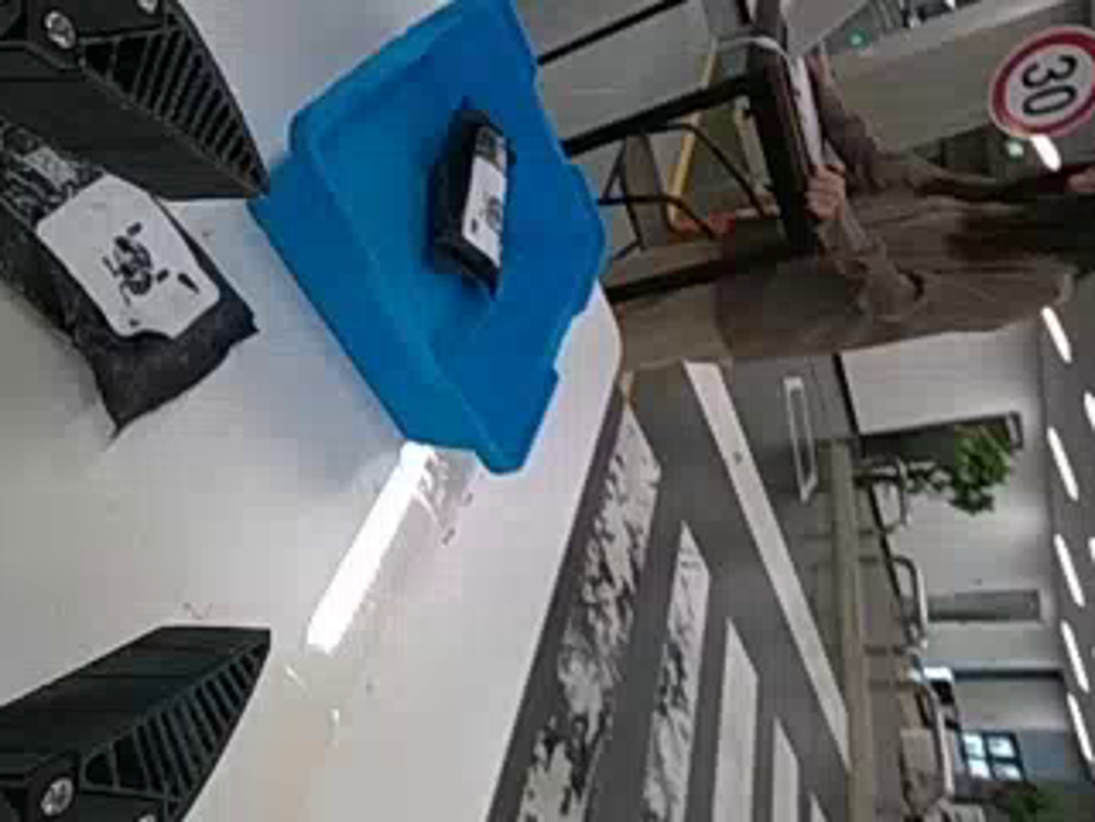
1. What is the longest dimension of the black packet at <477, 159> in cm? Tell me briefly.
Best guess, 12.9 centimeters.
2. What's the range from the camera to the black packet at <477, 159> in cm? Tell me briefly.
Around 55.8 centimeters.
